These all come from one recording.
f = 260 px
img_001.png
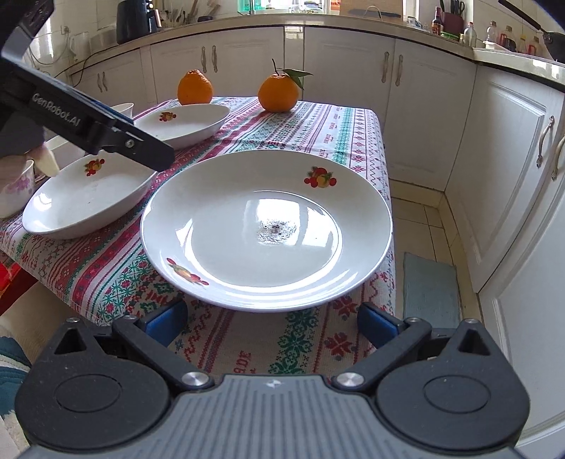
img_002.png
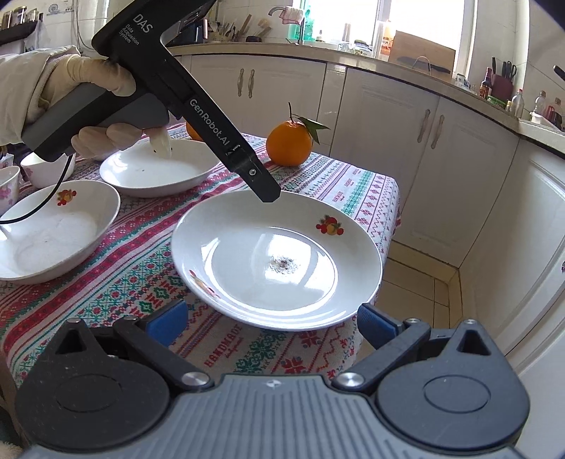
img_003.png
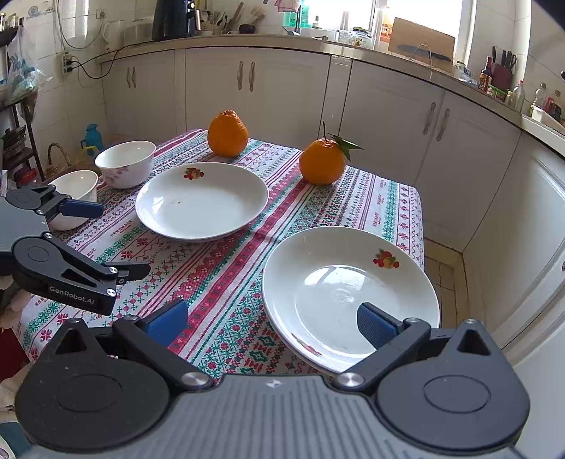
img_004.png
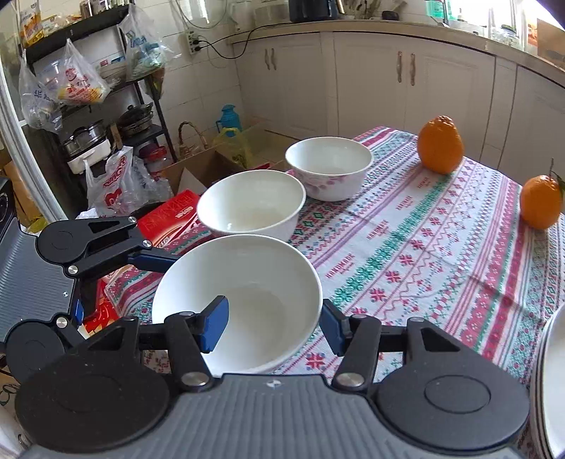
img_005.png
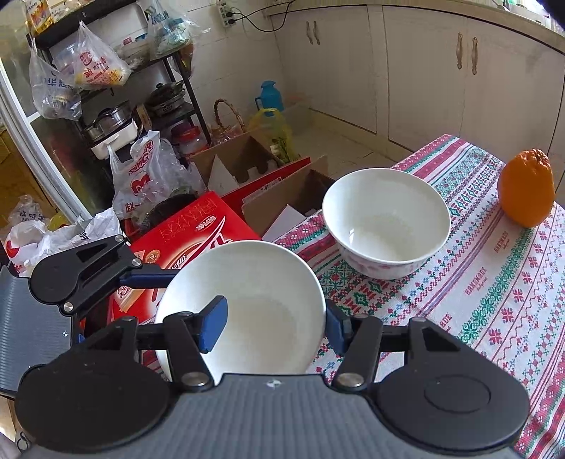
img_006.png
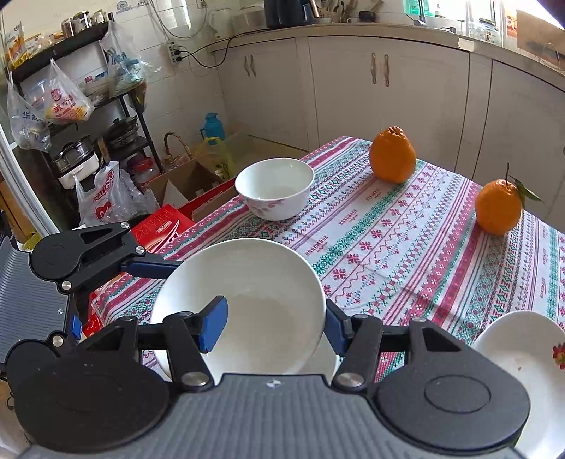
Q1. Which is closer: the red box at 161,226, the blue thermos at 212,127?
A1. the red box

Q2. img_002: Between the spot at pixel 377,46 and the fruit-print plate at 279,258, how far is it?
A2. ~144.2 centimetres

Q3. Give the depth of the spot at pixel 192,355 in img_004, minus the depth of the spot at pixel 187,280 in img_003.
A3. -20.1 centimetres

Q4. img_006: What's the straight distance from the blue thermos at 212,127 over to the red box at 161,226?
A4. ~115.4 centimetres

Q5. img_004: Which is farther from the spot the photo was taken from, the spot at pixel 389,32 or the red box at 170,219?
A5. the spot at pixel 389,32

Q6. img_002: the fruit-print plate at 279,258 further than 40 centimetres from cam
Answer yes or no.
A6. no

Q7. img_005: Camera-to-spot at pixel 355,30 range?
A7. ~85.1 centimetres

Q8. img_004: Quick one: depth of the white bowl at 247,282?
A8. ~18.1 centimetres

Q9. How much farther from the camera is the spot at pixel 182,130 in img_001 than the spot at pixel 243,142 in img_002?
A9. 25.4 centimetres

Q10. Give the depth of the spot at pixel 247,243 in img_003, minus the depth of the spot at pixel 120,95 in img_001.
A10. -93.0 centimetres

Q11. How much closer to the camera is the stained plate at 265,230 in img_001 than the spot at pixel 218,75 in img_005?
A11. 110.1 centimetres

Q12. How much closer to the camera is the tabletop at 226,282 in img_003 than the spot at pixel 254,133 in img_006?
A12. 144.9 centimetres

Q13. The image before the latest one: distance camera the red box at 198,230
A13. ~52.5 centimetres

